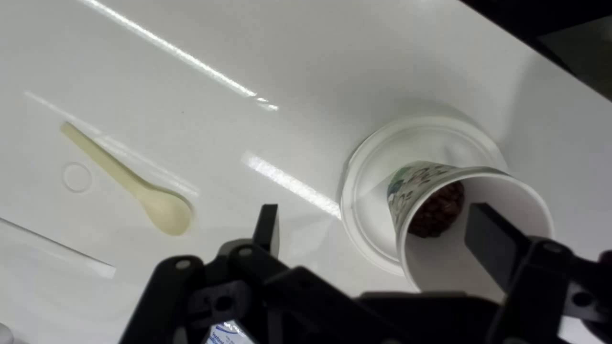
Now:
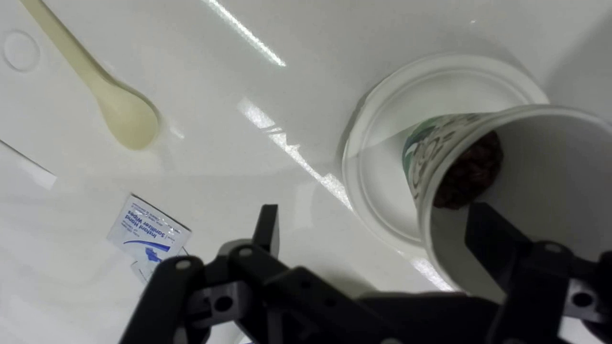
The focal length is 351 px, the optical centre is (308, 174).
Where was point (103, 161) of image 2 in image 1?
[152, 249]
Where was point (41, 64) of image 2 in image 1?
[94, 184]
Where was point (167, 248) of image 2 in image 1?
hidden
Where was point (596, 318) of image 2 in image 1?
on the gripper
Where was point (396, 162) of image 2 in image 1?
[382, 201]
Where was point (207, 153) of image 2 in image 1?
[233, 227]
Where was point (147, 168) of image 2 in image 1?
[188, 248]
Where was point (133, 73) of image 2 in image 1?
[165, 177]
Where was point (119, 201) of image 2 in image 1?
hidden
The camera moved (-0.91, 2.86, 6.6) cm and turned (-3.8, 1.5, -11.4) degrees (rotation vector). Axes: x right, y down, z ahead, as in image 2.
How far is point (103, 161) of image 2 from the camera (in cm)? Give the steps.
Same point in image 1: (152, 249)
Lens distortion: small
Without the rotation = (152, 249) rotated by (3.8, -1.5, 11.4) degrees = (133, 193)
Shift in y = 193 - 161 = 32 px
Pixels from centre = 193 - 174 = 19 px
Depth = (focal length * move down - pixels from centre * move ahead) / shift = (351 * 2.86 - 19 * 6.6) / 32 = (1003.86 - 125.4) / 32 = 878.46 / 32 = 27.5 cm
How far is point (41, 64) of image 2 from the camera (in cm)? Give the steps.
Same point in image 1: (94, 184)
Lens distortion: small
Without the rotation = (94, 184) rotated by (3.8, -1.5, 11.4) degrees = (85, 117)
Shift in y = 117 - 64 = 53 px
Pixels from centre = 117 - 174 = -57 px
Depth = (focal length * move down - pixels from centre * move ahead) / shift = (351 * 2.86 - (-57) * 6.6) / 53 = (1003.86 - (-376.2)) / 53 = 1380.06 / 53 = 26.0 cm
